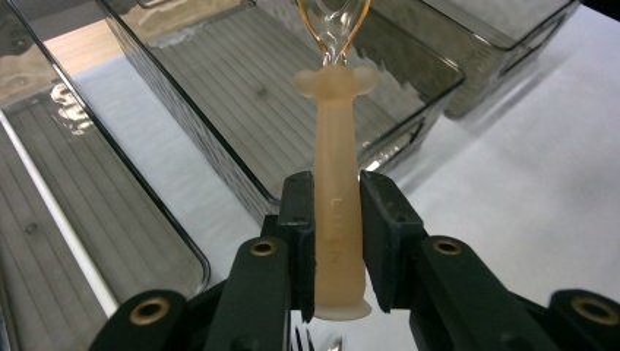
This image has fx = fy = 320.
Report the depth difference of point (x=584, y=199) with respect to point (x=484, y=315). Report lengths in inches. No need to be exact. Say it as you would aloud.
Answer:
eight inches
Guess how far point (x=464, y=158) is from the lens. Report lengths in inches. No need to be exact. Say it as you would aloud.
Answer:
ten inches
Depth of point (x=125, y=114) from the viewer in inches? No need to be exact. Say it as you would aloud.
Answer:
eleven inches
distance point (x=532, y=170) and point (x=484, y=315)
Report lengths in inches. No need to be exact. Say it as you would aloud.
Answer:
ten inches
